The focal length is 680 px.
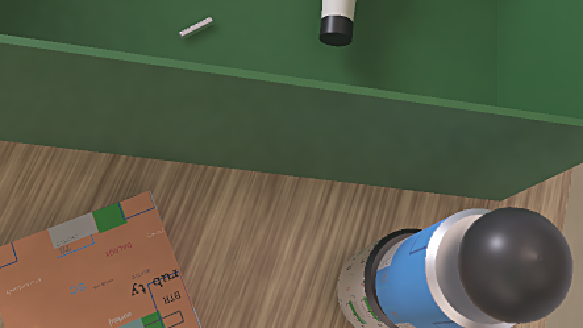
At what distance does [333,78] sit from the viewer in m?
0.630

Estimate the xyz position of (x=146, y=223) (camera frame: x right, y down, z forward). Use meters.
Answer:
(-0.114, 0.046, 0.562)

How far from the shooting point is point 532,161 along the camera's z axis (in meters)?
0.490

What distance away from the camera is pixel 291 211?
598 mm

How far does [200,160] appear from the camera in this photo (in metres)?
0.583

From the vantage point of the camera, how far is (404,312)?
1.404ft

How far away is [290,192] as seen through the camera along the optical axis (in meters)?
0.602

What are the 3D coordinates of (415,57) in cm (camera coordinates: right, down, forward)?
(11.9, -10.3, 64.5)

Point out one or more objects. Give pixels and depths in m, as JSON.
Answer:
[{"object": "book", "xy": [107, 327], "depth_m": 0.540}, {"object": "ball", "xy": [515, 265], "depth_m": 0.312}]

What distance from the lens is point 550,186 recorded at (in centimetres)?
63.3

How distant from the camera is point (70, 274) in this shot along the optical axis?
0.546 metres
